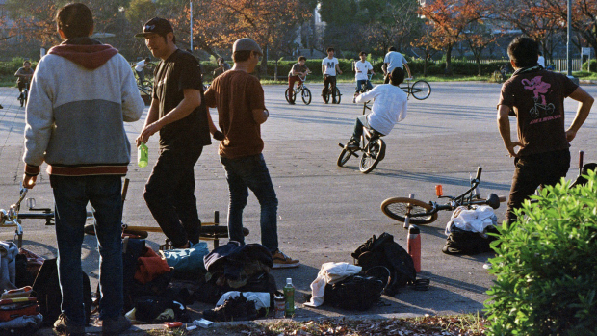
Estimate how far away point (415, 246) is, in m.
5.602
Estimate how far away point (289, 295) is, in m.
4.562
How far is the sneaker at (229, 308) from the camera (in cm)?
448.0
